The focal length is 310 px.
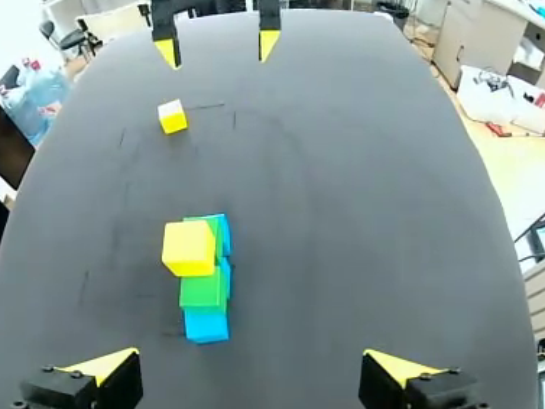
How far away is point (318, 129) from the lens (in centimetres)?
37.8

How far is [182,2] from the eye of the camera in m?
1.325

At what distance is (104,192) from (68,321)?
16.3cm

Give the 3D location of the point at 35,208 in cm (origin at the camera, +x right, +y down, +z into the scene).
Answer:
(-32.9, -0.5, 33.2)

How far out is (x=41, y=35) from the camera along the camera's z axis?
1.503m

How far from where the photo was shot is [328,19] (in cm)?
58.3

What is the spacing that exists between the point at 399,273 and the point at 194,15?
175.5 centimetres

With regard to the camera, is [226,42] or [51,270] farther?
[226,42]

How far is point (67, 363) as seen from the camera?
22.3 centimetres

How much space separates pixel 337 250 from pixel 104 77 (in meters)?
0.540

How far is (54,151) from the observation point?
1.293 feet

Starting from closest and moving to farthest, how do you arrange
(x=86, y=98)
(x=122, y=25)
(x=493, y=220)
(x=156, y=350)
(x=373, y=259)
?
(x=156, y=350) < (x=373, y=259) < (x=493, y=220) < (x=86, y=98) < (x=122, y=25)

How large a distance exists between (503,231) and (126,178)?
47.0cm

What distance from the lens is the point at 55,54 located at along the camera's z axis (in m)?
1.659

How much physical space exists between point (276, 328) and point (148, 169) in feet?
0.797

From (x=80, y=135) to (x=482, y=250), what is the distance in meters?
0.576

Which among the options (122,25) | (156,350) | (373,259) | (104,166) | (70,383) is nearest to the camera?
(70,383)

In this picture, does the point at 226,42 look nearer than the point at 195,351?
No

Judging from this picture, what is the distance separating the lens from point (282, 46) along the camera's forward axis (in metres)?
0.505

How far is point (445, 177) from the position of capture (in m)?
0.335

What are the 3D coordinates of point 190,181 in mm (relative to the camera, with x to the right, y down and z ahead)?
(-93, -28, 339)

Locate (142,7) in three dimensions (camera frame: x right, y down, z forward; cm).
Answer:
(-59.0, -97.5, 114.7)

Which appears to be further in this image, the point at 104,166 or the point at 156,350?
the point at 104,166
